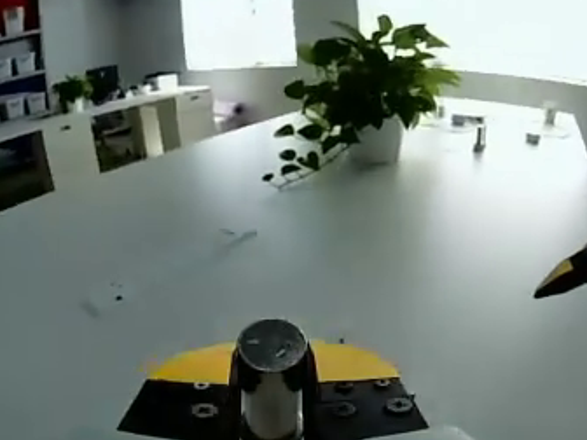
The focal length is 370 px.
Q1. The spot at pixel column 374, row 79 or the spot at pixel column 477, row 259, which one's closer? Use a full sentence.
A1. Measured from the camera, the closer of the spot at pixel column 477, row 259 and the spot at pixel column 374, row 79 is the spot at pixel column 477, row 259.

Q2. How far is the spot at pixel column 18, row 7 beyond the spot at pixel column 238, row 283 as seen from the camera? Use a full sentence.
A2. The depth of the spot at pixel column 18, row 7 exceeds that of the spot at pixel column 238, row 283 by 279.7 centimetres.

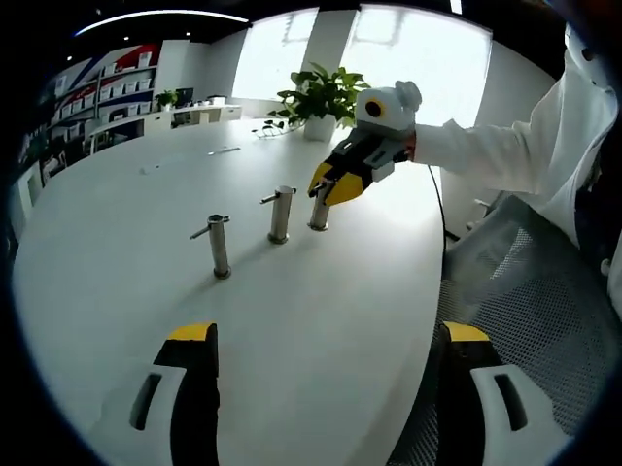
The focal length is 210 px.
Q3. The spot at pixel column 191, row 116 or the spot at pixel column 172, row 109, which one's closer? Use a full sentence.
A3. Measured from the camera, the closer of the spot at pixel column 172, row 109 and the spot at pixel column 191, row 116 is the spot at pixel column 172, row 109.

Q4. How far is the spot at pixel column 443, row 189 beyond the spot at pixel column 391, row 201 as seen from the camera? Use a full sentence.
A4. The depth of the spot at pixel column 443, row 189 exceeds that of the spot at pixel column 391, row 201 by 158.8 centimetres.

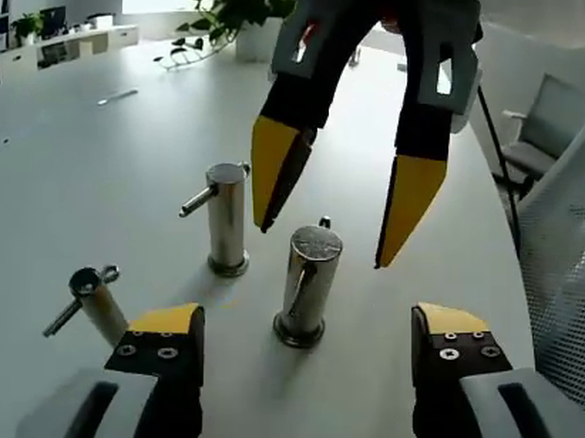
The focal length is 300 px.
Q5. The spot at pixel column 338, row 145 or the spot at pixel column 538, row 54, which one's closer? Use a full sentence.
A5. Measured from the camera, the closer of the spot at pixel column 538, row 54 and the spot at pixel column 338, row 145 is the spot at pixel column 338, row 145.

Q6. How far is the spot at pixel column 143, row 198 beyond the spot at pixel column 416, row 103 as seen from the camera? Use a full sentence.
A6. The depth of the spot at pixel column 143, row 198 exceeds that of the spot at pixel column 416, row 103 by 11.4 centimetres.

